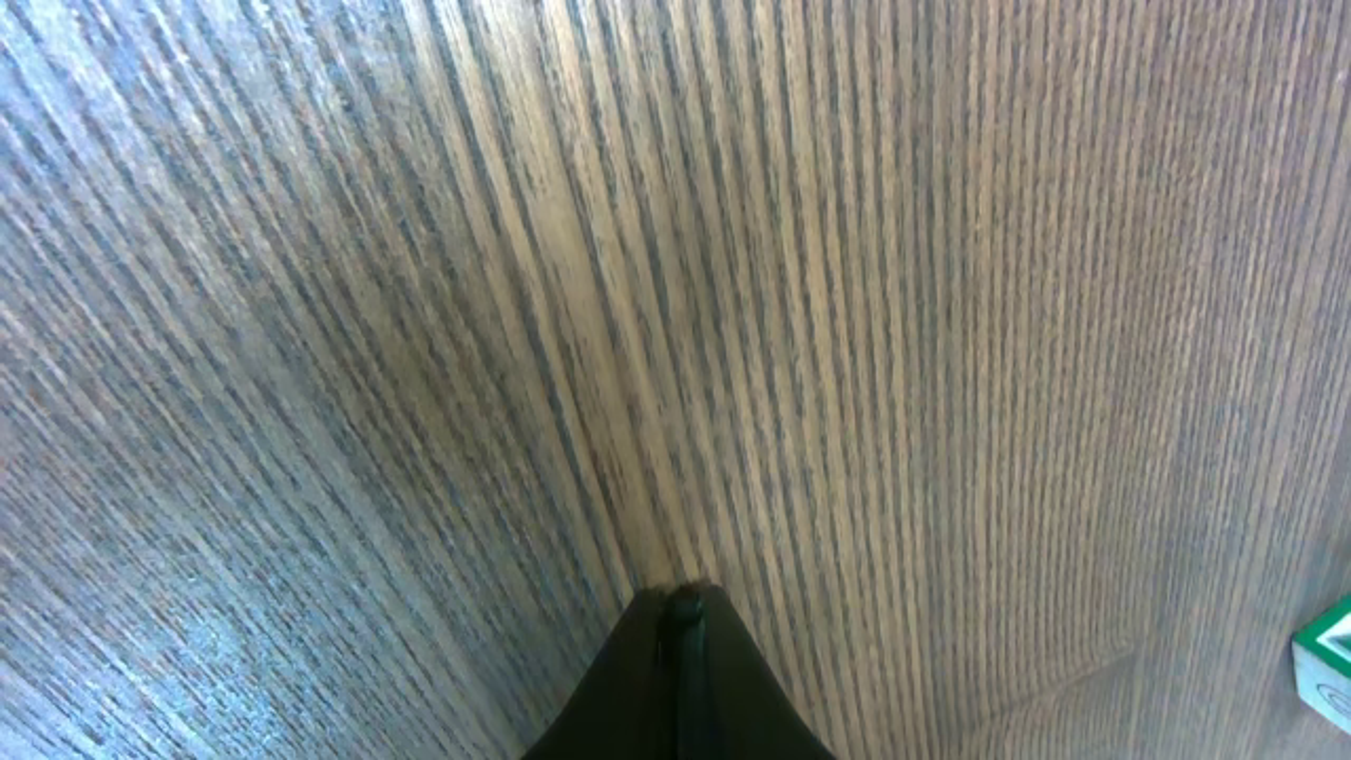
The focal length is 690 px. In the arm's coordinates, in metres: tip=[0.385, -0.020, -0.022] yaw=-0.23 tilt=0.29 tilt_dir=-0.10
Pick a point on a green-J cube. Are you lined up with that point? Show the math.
Green-J cube: at (1320, 644)
Where the gripper would land: (668, 612)
Error right in the image ~ 0.160 m
Error up in the image ~ -0.052 m
Image right, in the arm's axes = (cos(yaw), sin(yaw)) = (cos(-0.23), sin(-0.23)) = (0.974, -0.228)
Image up, in the arm's axes = (-sin(yaw), cos(yaw)) = (0.228, 0.974)
Move = error right * image right + error up * image up = 0.160 * (0.974, -0.228) + (-0.052) * (0.228, 0.974) = (0.144, -0.087) m
New position = tip + move = (0.385, -0.020) + (0.144, -0.087) = (0.529, -0.107) m
Distance to move = sqrt(0.144**2 + (-0.087)**2) = 0.168 m
Lined up (within 0.02 m)? 0.168 >= 0.02, so no
